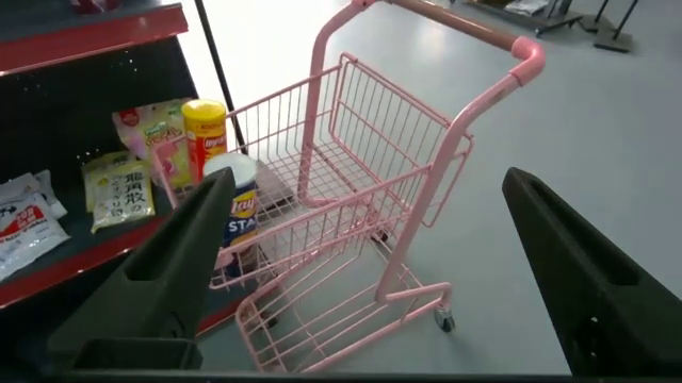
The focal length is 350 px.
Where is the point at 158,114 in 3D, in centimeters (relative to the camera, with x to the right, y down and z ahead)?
(-38.7, -17.8, 76.0)

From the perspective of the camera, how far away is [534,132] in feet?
6.22

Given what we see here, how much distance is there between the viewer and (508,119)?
1.96 meters

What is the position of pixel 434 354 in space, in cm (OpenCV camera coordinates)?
(31.3, 50.4, 110.2)

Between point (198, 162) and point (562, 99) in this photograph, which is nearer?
point (198, 162)

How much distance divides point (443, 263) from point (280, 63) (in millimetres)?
1836

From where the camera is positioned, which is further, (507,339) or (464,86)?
(464,86)

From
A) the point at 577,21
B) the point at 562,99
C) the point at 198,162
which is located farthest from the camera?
the point at 577,21

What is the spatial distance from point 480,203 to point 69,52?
1.47 meters

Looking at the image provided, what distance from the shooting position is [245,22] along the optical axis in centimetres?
281.1

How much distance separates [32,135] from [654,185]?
2371 millimetres

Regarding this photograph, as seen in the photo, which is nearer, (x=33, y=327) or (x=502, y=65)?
(x=33, y=327)

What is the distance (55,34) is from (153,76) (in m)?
0.40

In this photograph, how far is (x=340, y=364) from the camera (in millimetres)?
1081

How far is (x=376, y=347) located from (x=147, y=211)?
79.0cm

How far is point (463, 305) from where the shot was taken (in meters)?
1.22

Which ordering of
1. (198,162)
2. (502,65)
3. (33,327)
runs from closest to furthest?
1. (198,162)
2. (33,327)
3. (502,65)

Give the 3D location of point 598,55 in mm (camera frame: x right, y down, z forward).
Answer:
(2005, -1072, 2614)

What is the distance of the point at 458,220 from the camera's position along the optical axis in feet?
4.80

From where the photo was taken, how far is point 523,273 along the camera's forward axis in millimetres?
1298

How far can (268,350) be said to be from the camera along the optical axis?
1.03m

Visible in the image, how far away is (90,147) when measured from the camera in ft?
2.95

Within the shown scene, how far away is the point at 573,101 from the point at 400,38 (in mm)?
1399
